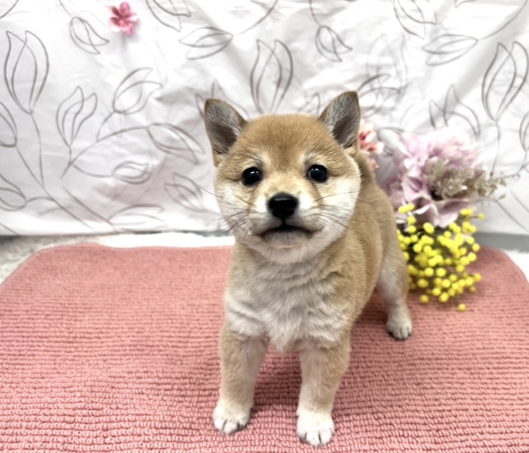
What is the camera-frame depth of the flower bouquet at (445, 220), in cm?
57.0
